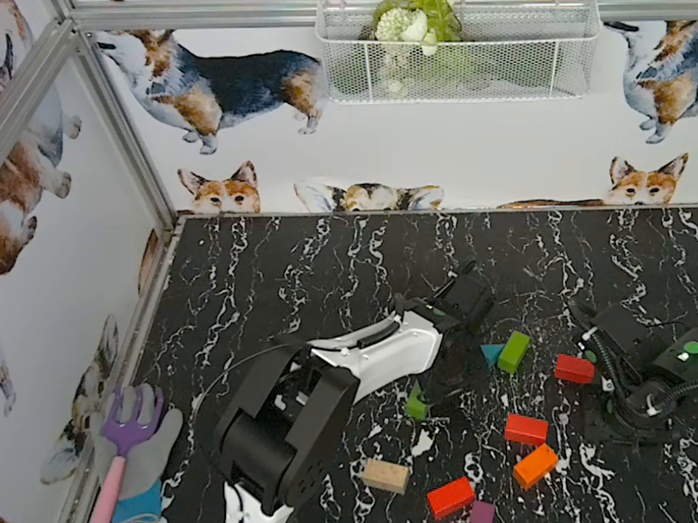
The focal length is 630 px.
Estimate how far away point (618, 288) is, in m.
1.127
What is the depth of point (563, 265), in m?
1.159
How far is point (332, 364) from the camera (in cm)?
56.7
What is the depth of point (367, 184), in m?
1.247
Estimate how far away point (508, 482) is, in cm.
89.9
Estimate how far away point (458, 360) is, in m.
0.775
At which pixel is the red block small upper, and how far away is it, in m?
(573, 370), 0.993 m
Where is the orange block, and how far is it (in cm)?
(537, 466), 88.8 cm
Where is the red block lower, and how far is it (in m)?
(447, 500), 0.856 m
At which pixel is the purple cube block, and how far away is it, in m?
(484, 514), 0.862 m
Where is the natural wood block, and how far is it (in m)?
(389, 476), 0.877 m
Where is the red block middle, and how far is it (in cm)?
(521, 430), 92.3 cm
